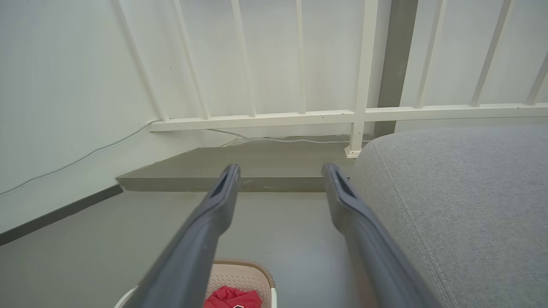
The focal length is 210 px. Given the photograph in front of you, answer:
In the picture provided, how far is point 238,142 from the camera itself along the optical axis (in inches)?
42.12

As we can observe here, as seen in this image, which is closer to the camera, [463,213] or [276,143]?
[463,213]

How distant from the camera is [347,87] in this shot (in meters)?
0.951

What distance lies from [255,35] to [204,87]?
13.52 inches

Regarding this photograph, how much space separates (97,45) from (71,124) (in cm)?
29.9

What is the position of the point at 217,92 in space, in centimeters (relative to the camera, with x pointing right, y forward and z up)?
(-27.5, 103.1, 29.6)

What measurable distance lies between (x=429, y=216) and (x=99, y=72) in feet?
3.351

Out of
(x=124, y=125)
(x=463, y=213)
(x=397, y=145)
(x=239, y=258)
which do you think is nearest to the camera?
(x=463, y=213)

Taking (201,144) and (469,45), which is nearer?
(469,45)

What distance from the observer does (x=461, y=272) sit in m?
0.200

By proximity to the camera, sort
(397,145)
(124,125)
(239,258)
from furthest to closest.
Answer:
(124,125) → (239,258) → (397,145)

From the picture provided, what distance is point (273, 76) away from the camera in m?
0.965

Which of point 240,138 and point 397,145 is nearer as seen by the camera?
point 397,145

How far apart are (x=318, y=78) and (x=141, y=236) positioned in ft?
3.059

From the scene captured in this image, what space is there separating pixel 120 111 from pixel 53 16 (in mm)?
348

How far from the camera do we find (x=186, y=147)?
1039 mm

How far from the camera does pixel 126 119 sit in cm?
84.0

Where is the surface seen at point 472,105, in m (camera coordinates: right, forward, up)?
(0.686, 0.693, 0.161)

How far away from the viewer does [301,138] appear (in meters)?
1.030

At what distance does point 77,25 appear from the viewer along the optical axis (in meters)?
0.655

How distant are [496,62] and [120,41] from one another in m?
1.275

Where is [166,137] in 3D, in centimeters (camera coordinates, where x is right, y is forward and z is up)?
(-49.1, 96.0, 7.2)

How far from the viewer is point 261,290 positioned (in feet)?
1.489
